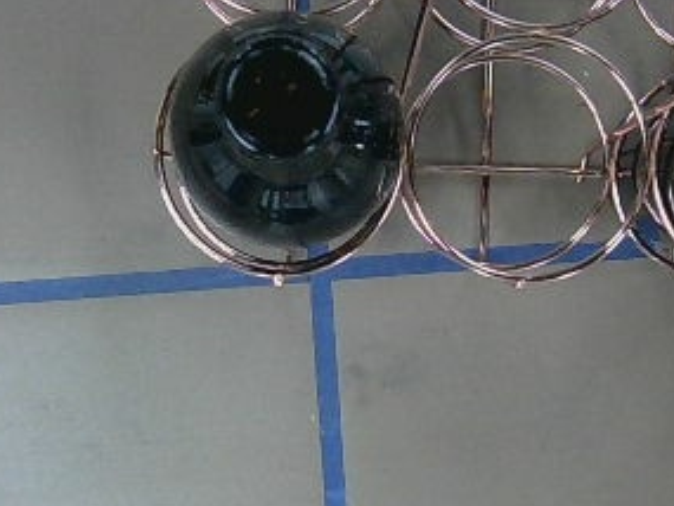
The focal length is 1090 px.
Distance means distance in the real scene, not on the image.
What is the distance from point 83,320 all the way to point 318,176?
22.9 cm

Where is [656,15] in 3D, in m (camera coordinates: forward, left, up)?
(0.490, -0.143, 0.107)

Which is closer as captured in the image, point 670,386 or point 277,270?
point 277,270

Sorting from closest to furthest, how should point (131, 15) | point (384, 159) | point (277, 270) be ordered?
point (384, 159)
point (277, 270)
point (131, 15)

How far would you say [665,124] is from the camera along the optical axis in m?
0.38

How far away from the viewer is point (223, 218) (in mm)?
337

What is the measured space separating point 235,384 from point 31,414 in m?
0.09

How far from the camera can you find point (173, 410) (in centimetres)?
49.5

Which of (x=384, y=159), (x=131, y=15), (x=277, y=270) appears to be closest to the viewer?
(x=384, y=159)

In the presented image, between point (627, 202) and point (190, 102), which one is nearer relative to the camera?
point (190, 102)

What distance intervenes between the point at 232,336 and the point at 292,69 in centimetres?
27.3

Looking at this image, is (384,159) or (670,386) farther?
(670,386)

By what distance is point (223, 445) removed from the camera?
0.49 metres

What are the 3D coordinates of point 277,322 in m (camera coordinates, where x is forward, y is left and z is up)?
(0.493, 0.026, -0.032)

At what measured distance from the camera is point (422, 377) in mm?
494

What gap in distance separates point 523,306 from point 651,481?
0.335 ft

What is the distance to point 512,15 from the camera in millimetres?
492

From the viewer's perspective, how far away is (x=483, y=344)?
49.4cm

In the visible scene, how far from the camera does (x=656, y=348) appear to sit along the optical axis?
494 mm

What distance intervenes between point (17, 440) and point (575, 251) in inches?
10.44

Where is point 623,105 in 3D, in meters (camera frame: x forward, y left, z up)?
(0.491, -0.129, 0.067)

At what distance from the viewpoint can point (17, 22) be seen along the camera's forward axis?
488 mm

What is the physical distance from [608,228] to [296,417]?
16.6 cm
